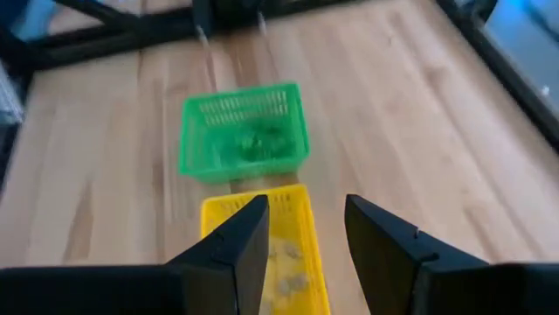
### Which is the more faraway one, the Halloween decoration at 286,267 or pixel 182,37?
pixel 182,37

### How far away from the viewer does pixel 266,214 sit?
9.1 centimeters

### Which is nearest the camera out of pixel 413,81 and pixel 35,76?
pixel 413,81

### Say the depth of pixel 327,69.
44.8 centimeters

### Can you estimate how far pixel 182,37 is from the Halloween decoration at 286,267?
42.8 centimeters

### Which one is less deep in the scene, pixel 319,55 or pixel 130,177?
pixel 130,177

